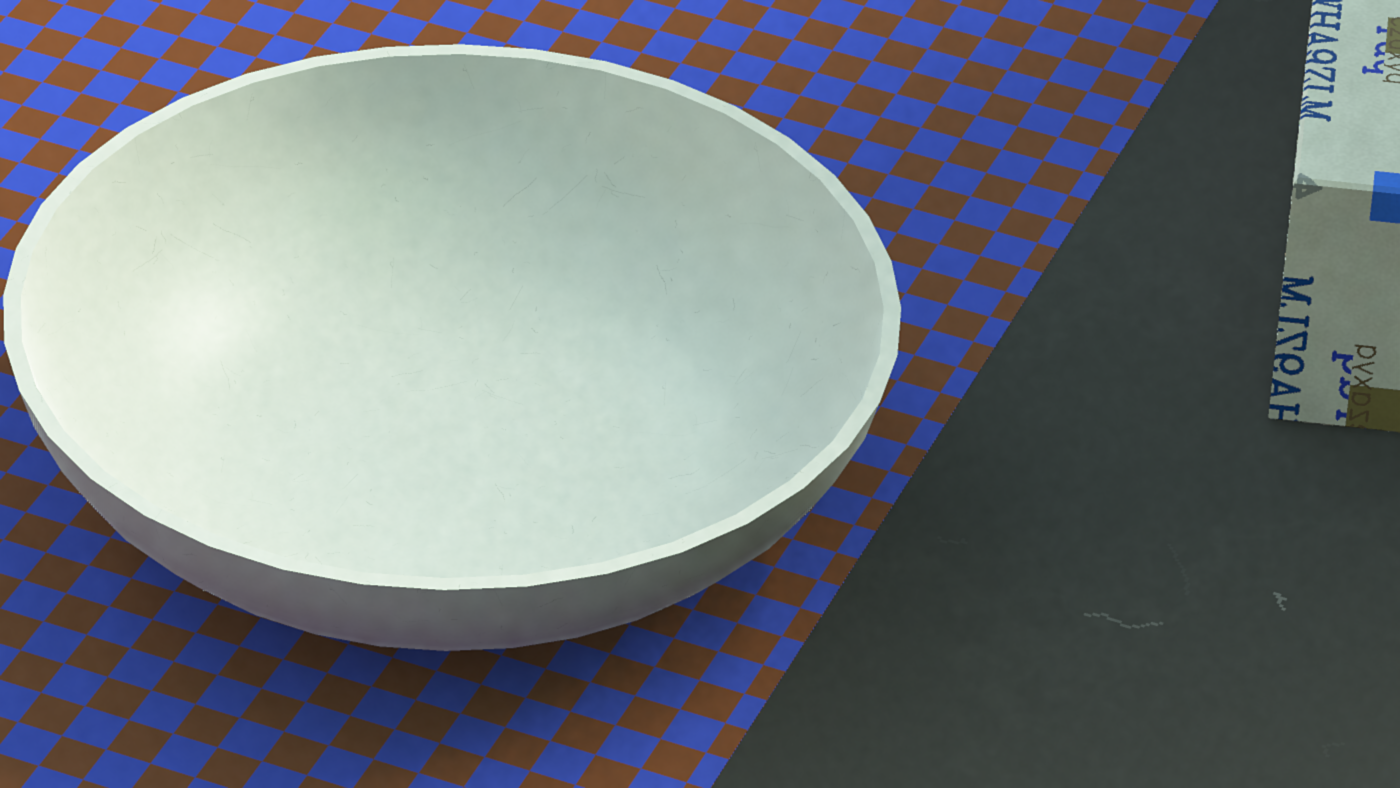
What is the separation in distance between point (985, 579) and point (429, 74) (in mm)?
143

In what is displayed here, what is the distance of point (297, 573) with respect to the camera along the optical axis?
1019mm

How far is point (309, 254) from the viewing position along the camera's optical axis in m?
1.13

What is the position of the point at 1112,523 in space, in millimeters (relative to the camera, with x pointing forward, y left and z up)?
(1100, -73, -23)

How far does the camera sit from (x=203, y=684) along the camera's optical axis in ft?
3.48

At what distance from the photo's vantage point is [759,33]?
3.990 feet

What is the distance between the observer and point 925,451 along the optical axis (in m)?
1.11

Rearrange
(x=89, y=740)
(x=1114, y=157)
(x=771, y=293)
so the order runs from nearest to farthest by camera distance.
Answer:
(x=89, y=740)
(x=771, y=293)
(x=1114, y=157)

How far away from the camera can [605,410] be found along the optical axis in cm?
111.5

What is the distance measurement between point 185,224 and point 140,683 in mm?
102

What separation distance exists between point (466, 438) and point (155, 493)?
0.06 metres

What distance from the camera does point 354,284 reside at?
44.63 inches

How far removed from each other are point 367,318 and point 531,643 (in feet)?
0.36

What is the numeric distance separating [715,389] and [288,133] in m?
0.09

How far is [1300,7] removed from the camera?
1229 millimetres

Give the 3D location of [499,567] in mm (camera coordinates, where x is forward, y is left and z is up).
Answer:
(1079, 35, -30)

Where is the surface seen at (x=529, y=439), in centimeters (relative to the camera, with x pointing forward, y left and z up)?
(110.8, 3.0, -0.8)

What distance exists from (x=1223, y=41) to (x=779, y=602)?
195 millimetres

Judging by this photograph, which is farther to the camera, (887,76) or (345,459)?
(887,76)

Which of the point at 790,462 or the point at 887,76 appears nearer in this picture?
the point at 790,462

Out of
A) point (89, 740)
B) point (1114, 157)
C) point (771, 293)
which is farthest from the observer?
point (1114, 157)

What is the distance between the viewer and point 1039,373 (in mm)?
1134
